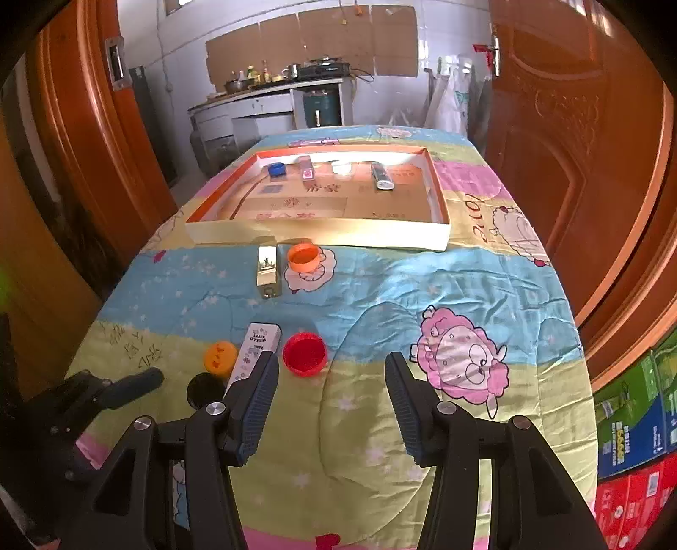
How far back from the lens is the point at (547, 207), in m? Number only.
0.499

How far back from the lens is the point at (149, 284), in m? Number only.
0.257

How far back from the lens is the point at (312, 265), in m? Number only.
0.238

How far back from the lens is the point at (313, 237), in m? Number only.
0.259

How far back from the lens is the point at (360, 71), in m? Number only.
1.460

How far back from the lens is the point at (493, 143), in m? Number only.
0.781

